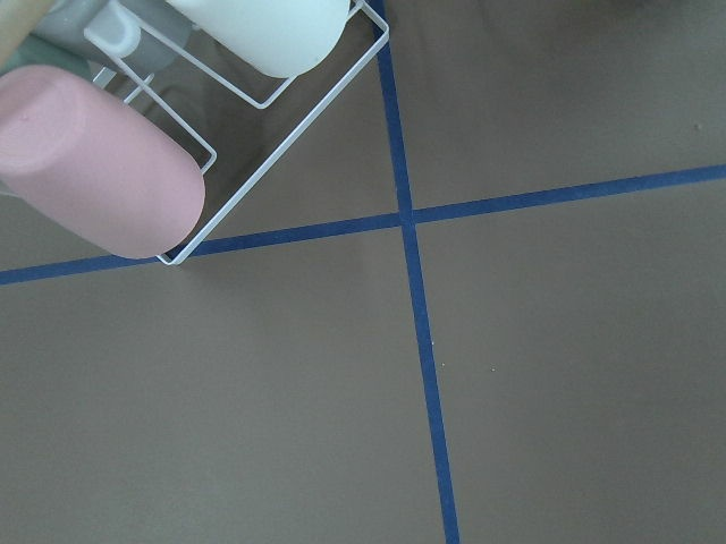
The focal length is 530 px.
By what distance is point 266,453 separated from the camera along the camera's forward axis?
38.5 cm

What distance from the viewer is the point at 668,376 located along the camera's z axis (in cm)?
36.6

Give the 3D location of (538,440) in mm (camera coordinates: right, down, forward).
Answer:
(123, 117, 373)

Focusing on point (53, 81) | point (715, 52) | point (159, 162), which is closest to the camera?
point (53, 81)

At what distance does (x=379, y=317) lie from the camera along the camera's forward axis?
377 millimetres

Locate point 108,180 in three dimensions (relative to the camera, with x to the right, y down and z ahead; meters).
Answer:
(-0.122, -0.045, 0.251)

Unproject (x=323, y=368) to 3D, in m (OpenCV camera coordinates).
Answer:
(-0.029, 0.068, 0.380)

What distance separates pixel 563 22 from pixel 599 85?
5.1cm

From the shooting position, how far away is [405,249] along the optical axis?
0.375 meters

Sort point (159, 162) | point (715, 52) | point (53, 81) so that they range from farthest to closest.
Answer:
point (715, 52)
point (159, 162)
point (53, 81)

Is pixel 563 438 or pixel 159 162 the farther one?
pixel 563 438

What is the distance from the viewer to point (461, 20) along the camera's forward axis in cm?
36.7

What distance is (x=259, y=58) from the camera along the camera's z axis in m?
0.277

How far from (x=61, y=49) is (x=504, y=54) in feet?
0.893

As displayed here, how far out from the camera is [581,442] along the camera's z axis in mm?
371

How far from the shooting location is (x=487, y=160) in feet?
1.212

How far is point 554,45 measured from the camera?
0.364m

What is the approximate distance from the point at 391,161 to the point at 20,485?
0.369 meters

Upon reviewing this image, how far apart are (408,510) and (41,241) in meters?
0.334

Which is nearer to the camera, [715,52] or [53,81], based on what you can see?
[53,81]

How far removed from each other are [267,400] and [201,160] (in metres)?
0.180

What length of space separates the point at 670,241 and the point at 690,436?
0.137 meters
